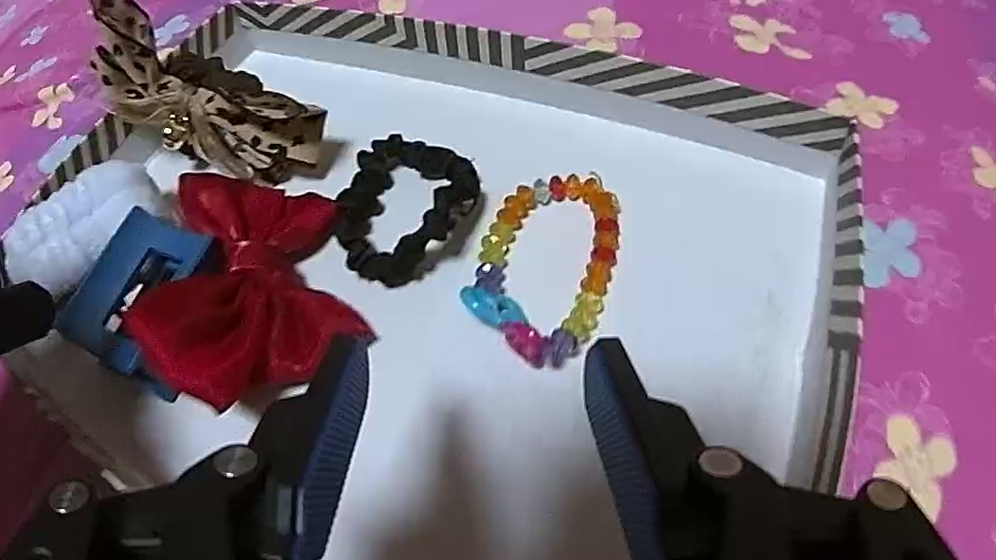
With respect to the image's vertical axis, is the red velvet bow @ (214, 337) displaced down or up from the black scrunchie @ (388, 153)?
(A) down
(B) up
A

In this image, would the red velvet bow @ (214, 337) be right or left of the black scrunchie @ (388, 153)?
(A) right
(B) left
B

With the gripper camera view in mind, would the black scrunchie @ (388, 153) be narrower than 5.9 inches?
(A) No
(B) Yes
B

